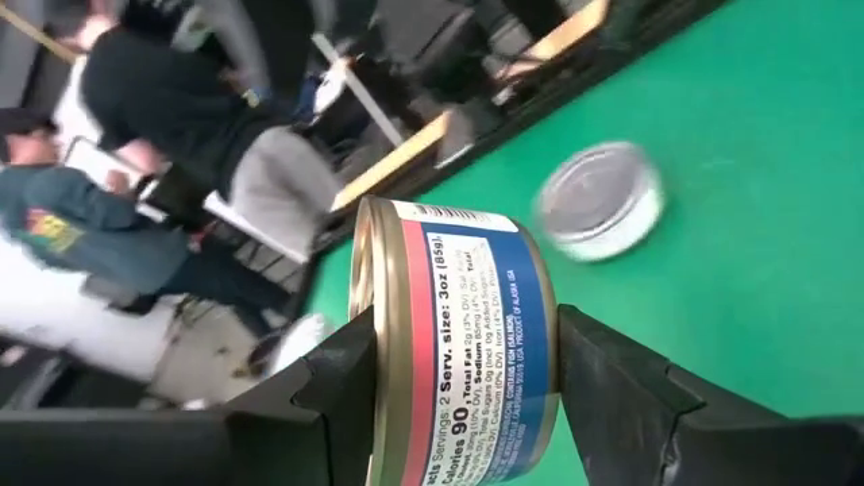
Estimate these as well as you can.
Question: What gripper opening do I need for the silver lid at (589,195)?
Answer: Somewhere near 8.3 centimeters.

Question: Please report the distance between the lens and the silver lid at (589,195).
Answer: I'd estimate 31.1 centimeters.

